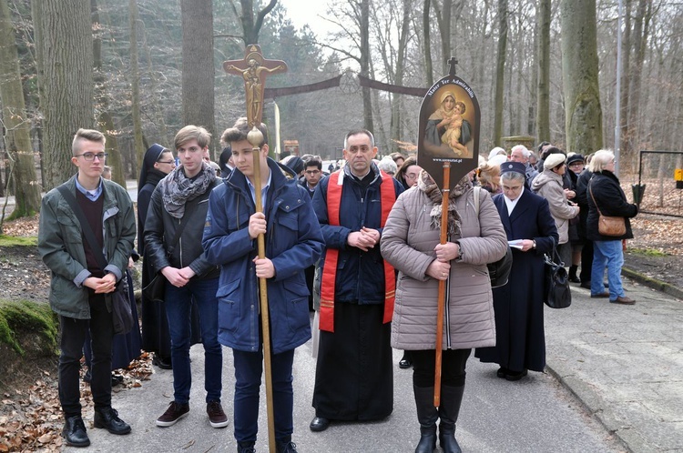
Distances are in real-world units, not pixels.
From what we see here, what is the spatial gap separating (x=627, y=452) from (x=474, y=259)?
1.72 m

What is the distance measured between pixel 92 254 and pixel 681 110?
31915mm

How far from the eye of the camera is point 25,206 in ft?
55.4

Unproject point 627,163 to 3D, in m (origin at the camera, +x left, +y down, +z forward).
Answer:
(-14.77, -3.26, 31.36)

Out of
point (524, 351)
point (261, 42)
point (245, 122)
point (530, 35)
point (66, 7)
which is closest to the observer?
point (245, 122)

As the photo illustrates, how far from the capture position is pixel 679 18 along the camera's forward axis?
2894 centimetres

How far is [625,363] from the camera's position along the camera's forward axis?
19.3 ft

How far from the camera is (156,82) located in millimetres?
25656

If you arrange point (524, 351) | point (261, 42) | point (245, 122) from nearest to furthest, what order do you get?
point (245, 122)
point (524, 351)
point (261, 42)

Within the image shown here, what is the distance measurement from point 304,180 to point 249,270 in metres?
5.82

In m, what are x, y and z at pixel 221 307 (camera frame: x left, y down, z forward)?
(0.75, 0.51, 3.81)

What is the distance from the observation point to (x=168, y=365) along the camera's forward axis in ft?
20.3

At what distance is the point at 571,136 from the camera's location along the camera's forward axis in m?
12.4

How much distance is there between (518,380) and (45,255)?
13.7ft

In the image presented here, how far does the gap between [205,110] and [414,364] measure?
6.85 m

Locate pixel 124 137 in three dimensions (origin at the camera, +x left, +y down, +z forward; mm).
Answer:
(12881, -5266, 36062)

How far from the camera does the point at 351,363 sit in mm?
4746

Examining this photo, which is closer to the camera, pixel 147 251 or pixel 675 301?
pixel 147 251

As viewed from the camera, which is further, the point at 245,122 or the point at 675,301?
the point at 675,301

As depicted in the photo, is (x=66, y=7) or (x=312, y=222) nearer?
(x=312, y=222)

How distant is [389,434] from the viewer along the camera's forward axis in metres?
4.52

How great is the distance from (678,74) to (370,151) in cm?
3450

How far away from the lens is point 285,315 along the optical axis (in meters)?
3.78
